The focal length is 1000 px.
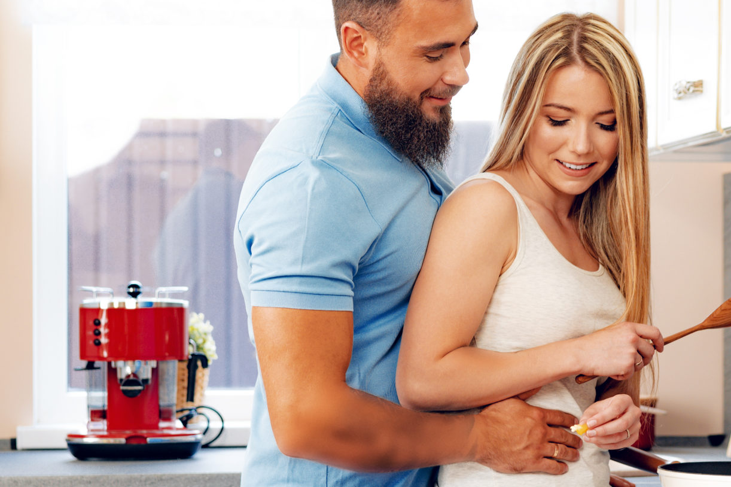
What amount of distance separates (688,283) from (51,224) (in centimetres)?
170

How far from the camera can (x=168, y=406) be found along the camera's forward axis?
90.7 inches

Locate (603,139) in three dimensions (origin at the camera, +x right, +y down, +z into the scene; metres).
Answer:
(0.34, -0.15, 1.42)

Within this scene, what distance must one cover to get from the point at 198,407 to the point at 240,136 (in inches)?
29.5

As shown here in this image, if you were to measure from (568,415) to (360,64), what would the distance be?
56 centimetres

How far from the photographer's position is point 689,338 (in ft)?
8.79

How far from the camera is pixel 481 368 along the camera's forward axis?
1.30m

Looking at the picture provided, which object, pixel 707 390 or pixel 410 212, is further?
pixel 707 390

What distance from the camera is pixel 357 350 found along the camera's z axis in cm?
135

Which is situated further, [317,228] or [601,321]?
[601,321]

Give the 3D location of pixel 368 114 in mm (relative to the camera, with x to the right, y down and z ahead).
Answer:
(4, -174, 1370)

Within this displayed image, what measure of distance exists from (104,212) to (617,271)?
5.28ft

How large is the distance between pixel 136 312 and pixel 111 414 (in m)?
0.24

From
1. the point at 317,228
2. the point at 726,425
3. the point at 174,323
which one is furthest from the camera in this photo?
the point at 726,425

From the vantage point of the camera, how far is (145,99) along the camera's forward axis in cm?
269

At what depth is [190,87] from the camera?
2.70 meters

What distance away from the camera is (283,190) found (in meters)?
1.22

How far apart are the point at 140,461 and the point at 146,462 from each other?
0.9 inches

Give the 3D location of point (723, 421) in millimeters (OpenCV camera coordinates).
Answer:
(971, 482, 2667)

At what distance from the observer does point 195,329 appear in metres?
2.54

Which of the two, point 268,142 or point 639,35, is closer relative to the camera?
point 268,142

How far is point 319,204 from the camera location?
1.21 meters

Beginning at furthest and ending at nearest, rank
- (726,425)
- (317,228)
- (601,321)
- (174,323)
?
(726,425) → (174,323) → (601,321) → (317,228)
